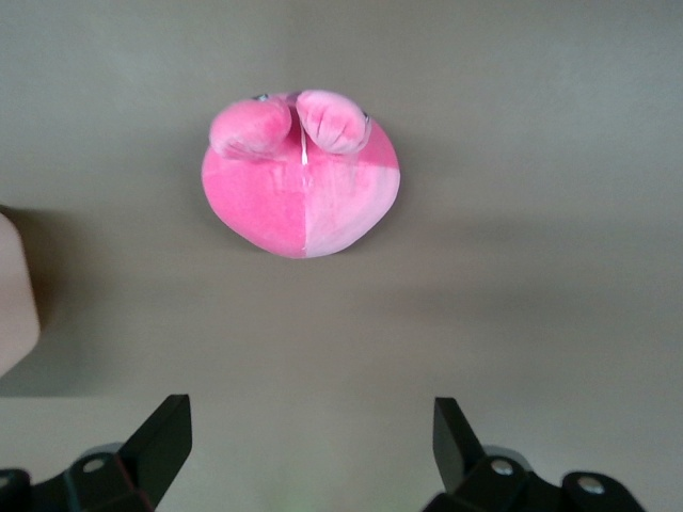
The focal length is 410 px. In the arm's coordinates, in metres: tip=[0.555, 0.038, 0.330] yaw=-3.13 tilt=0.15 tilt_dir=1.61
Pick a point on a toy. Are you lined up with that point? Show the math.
Toy: at (300, 170)
Spot straight below the gripper: (329, 251)
Gap right in the image ≈ -0.019 m
Gap up in the image ≈ 0.081 m
Image right, in the arm's axes = (cos(yaw), sin(yaw)) = (cos(-3.13), sin(-3.13)) = (-1.000, -0.012)
Image up, in the arm's axes = (-sin(yaw), cos(yaw)) = (0.012, -1.000)
Move = gap right · image right + gap up · image up = -0.019 · (-1.000, -0.012) + 0.081 · (0.012, -1.000) = (0.020, -0.081) m
Target = tip + move = (0.555, 0.038) + (0.020, -0.081) = (0.575, -0.043) m
Length of the move = √(0.020² + (-0.081)²) = 0.083 m
Lined up (within 0.02 m)? 0.083 ≥ 0.02, so no
